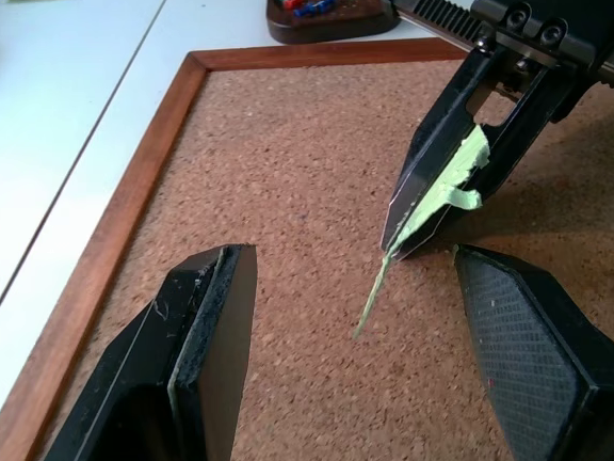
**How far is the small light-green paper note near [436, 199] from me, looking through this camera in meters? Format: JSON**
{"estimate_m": 0.135}

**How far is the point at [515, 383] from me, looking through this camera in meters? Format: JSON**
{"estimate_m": 0.076}

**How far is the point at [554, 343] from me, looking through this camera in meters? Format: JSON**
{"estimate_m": 0.064}

